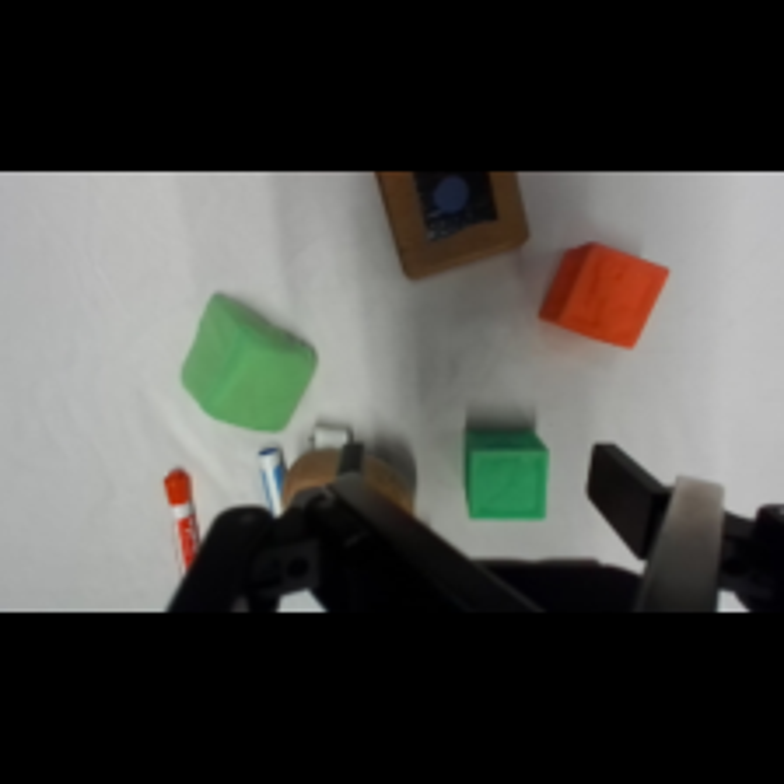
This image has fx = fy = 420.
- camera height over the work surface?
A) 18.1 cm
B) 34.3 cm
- B
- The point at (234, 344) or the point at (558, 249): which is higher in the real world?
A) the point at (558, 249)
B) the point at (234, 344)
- B
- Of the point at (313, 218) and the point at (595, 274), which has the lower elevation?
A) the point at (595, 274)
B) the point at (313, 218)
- B
